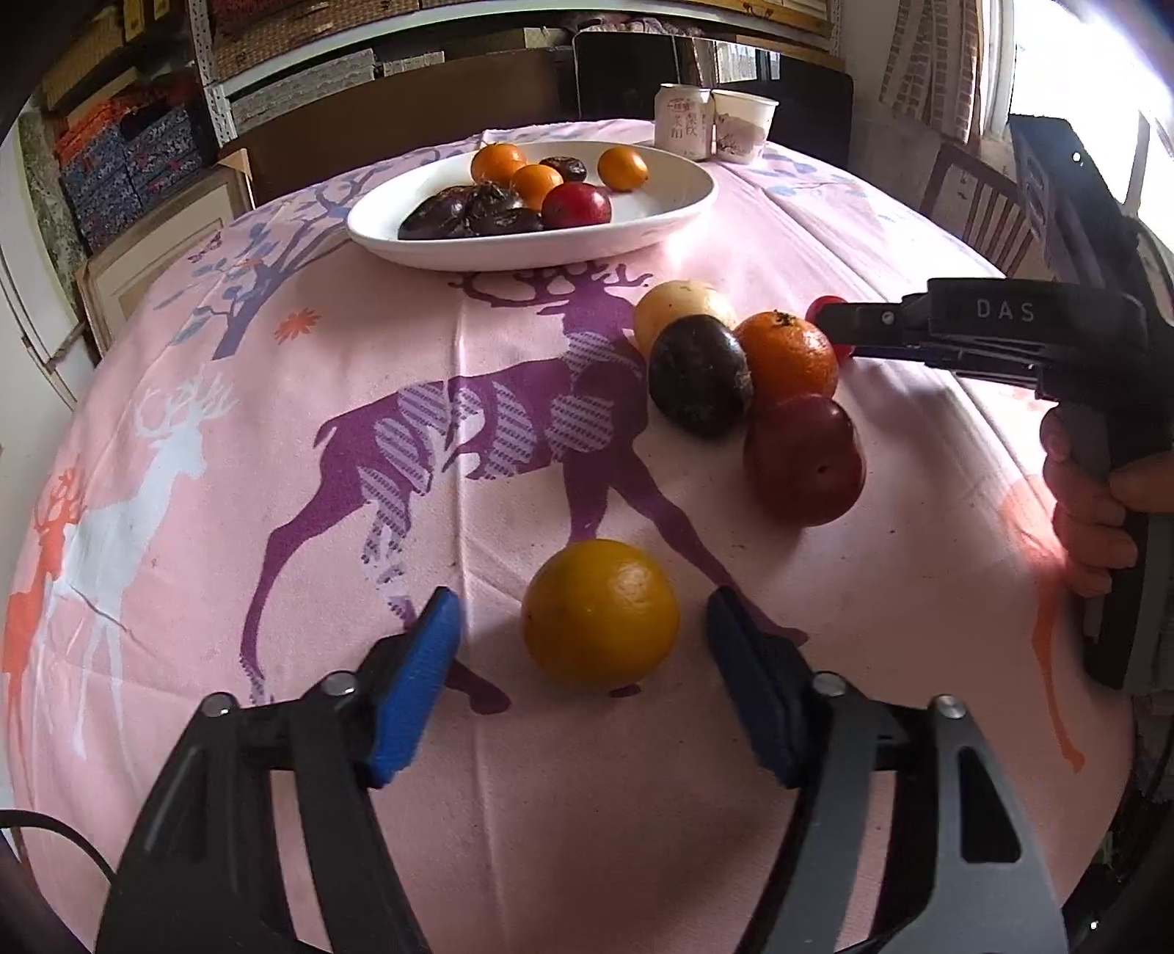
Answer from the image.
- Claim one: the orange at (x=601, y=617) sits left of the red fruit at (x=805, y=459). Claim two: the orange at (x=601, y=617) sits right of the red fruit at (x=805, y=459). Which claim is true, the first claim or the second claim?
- The first claim
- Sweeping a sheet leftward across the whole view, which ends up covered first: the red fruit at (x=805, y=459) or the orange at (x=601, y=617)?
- The red fruit
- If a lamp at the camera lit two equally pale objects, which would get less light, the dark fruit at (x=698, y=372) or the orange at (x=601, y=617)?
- The dark fruit
